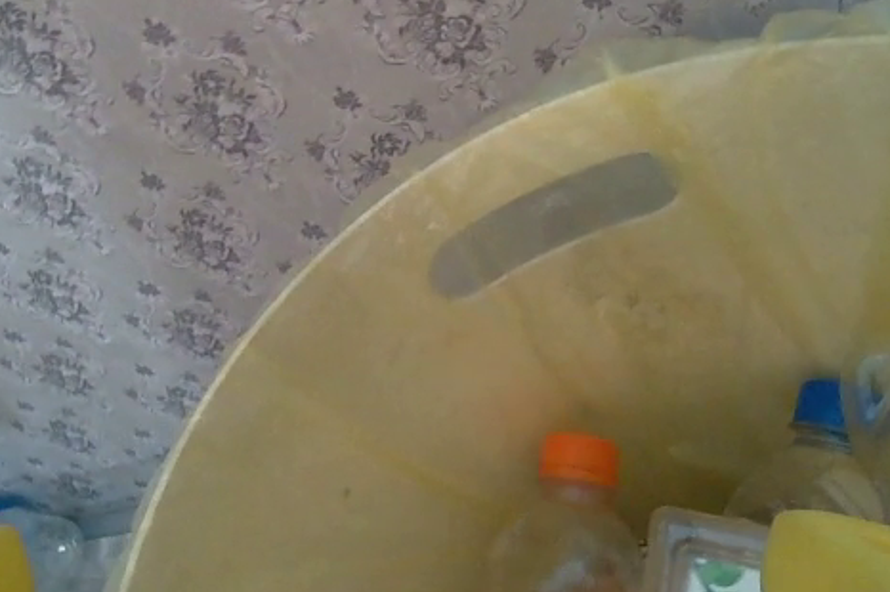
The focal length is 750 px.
Q1. If the gripper has to get closer to the orange-capped bottle near (558, 577), which way should it move vertically in the image, down or up?
A1. down

Q2. Which lateral side of the fingertips, as seen in the photo, is the orange-capped bottle near (558, 577) on?
A2. right

Q3. Will the fingertips go beyond the orange-capped bottle near (558, 577) if the gripper is pushed forward 70 mm?
A3. nope

Q4. left or right: which way does the orange-capped bottle near (558, 577) go to reach the bin near (346, 442)?
A4. left

Q5. The bin near (346, 442) won't move. To reach it, does the orange-capped bottle near (558, 577) go up or down in the image?
A5. up

